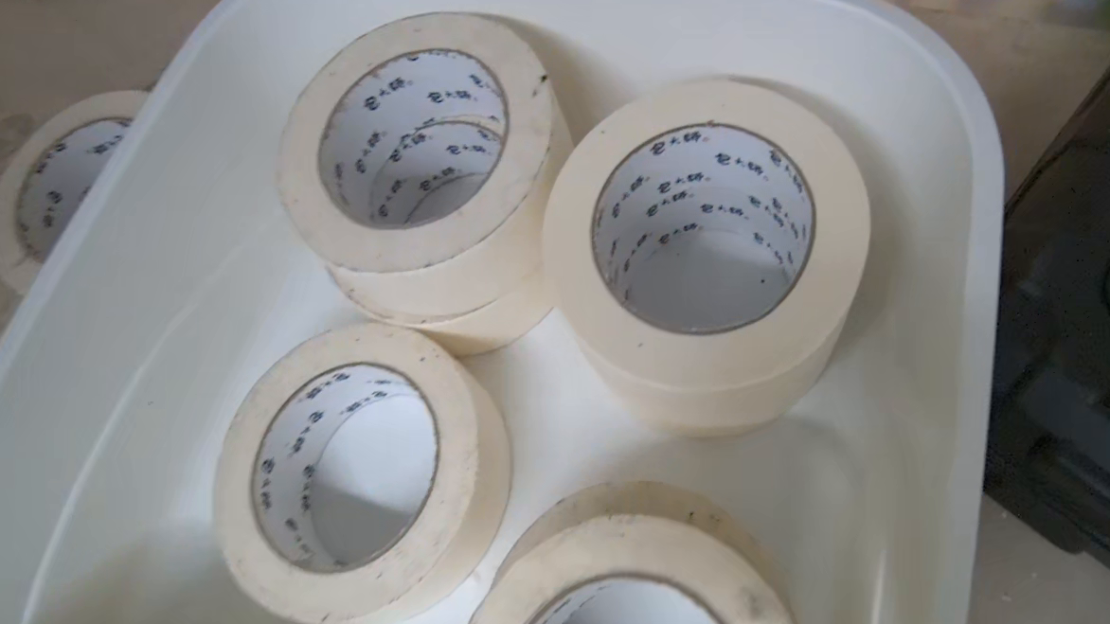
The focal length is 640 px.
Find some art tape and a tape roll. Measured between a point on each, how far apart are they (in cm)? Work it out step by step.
Art tape: pixel (427, 135), depth ~ 30.7 cm
Tape roll: pixel (339, 380), depth ~ 27.8 cm
Gap in the image plane ~ 11.3 cm
Depth gap = 30.7 - 27.8 = 2.9 cm
Total distance = sqrt(gap in the image plane**2 + depth gap**2) = sqrt(11.3**2 + 2.9**2) = 11.7 cm
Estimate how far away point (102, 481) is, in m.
0.263
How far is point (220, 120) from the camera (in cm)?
27.7
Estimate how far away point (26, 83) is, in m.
0.405
